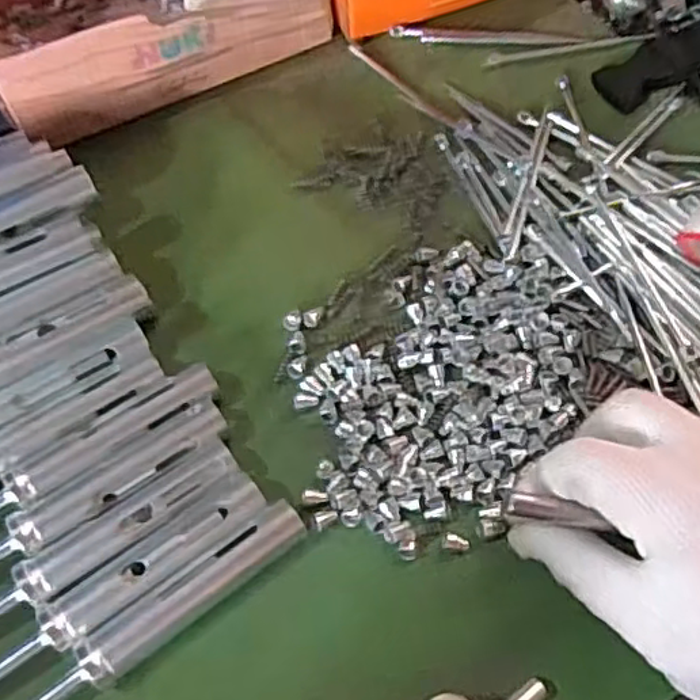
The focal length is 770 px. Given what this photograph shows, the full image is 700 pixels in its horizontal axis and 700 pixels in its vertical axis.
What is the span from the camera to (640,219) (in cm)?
34.5

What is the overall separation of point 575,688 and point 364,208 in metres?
0.229

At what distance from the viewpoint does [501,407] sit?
308 millimetres

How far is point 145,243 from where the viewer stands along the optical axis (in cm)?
37.0

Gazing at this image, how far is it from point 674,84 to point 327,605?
0.985ft

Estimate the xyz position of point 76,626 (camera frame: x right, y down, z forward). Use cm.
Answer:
(-9.4, 9.6, 26.8)

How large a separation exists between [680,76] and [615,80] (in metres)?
0.031

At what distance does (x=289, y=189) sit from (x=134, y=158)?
0.081 m

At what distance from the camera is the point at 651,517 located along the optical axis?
0.736 feet

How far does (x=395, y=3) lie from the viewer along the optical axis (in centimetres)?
42.2

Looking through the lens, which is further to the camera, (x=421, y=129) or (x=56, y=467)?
(x=421, y=129)

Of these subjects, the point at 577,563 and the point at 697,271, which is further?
the point at 697,271

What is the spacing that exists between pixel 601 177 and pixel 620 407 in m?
0.152

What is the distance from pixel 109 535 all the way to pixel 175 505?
0.086 feet

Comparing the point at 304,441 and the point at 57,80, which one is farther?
the point at 57,80

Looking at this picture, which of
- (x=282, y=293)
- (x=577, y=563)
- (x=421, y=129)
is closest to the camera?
(x=577, y=563)

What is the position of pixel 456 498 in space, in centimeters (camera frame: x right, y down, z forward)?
(4.1, 5.7, 29.2)

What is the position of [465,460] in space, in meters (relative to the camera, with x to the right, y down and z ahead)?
(0.046, 0.043, 0.299)

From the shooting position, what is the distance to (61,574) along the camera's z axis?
11.00 inches

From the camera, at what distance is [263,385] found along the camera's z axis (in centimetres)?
33.5

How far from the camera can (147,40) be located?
38.7 cm

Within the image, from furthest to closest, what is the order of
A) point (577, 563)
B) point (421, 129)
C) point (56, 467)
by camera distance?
point (421, 129) > point (56, 467) > point (577, 563)

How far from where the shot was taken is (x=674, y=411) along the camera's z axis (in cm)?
24.2
